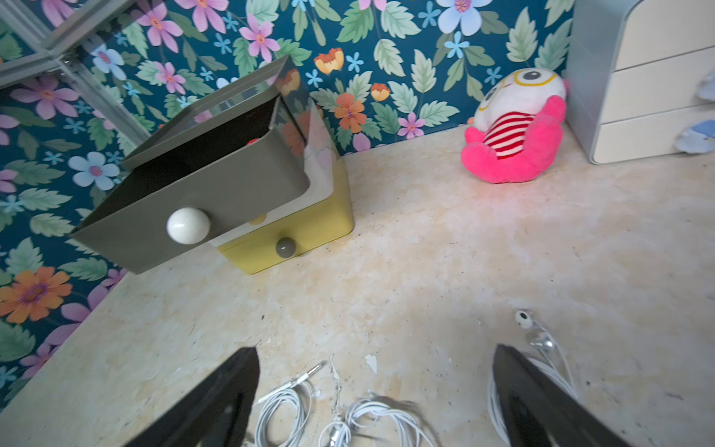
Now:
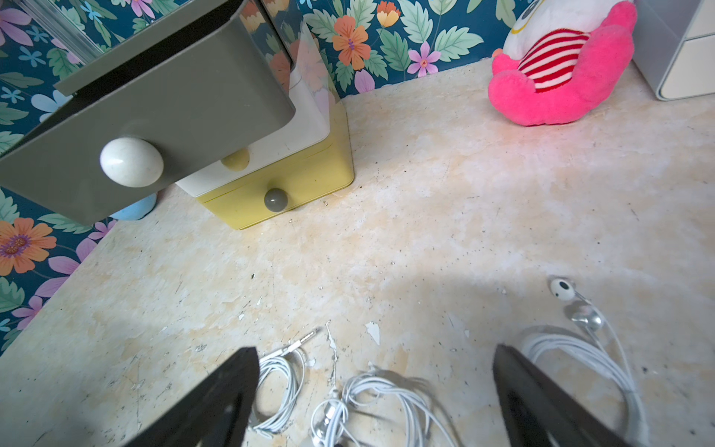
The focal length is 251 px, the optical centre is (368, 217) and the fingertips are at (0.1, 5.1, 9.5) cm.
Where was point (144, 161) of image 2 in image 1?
[198, 225]
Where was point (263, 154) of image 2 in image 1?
[277, 210]
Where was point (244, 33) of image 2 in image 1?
[279, 137]
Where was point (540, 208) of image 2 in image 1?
[506, 252]
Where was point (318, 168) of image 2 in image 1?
[323, 219]
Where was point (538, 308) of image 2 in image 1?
[506, 336]
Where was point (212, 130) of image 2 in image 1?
[249, 201]
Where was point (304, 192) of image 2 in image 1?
[310, 240]
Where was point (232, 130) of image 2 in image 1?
[262, 200]
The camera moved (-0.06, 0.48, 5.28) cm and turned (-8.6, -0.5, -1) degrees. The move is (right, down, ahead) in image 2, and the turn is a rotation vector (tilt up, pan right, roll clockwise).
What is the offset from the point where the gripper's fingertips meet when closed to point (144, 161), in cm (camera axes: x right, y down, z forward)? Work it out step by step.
Same point in image 1: (198, 225)
Lens distortion: small
With the camera's turn undone = (198, 225) rotated by (8.6, 0.5, 1) degrees = (200, 184)
Parallax in x = 200 - 144 = 56 px
Pixels from centre = 200 - 368 = -168 px
Depth = (focal length * move right - pixels from centre * move ahead) / parallax = (251 * (-0.06) - (-168) * 5.28) / 56 = (-15.06 - (-887.04)) / 56 = 871.98 / 56 = 15.6 cm
Right of the camera ≈ -14.1 cm
Down from the camera ≈ -3.3 cm
Offset = (right, down, depth) - fingertips = (-14.1, -3.3, 15.6) - (0.1, 5.1, 9.5) = (-14.2, -8.4, 6.1) cm
Between the fingers? no
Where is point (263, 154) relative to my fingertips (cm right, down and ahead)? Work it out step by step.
Same point in image 1: (277, 210)
Lens distortion: small
With the camera's turn undone = (277, 210) rotated by (8.6, 0.5, 1) degrees = (279, 170)
Parallax in x = 279 - 263 = 16 px
Pixels from centre = 279 - 368 = -89 px
Depth = (focal length * move right - pixels from centre * move ahead) / parallax = (251 * (-0.06) - (-89) * 5.28) / 16 = (-15.06 - (-469.92)) / 16 = 454.86 / 16 = 28.4 cm
Right of the camera ≈ -12.0 cm
Down from the camera ≈ -6.7 cm
Offset = (right, down, depth) - fingertips = (-12.0, -6.7, 28.4) - (0.1, 5.1, 9.5) = (-12.1, -11.8, 18.9) cm
Between the fingers? no
